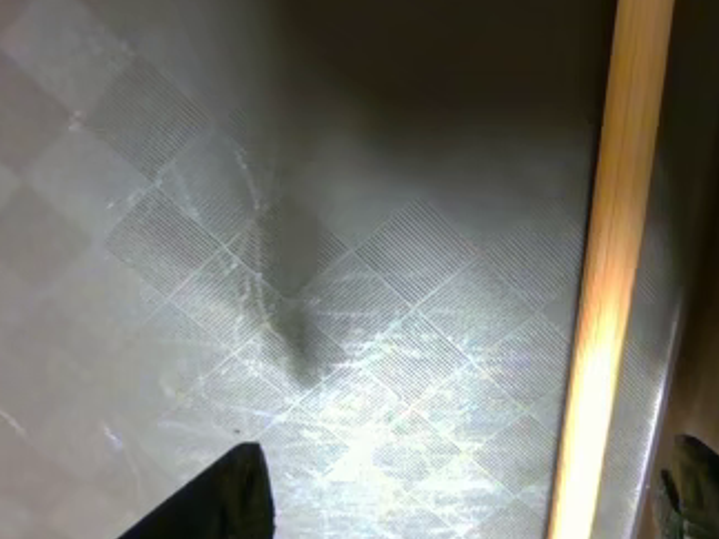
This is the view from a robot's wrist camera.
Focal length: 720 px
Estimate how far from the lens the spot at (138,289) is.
4.3 in
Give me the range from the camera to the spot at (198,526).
2.9 in
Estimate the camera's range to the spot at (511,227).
3.9 in
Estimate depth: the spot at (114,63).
3.7 in
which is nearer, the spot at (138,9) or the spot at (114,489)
The spot at (138,9)
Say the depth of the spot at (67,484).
5.1 in
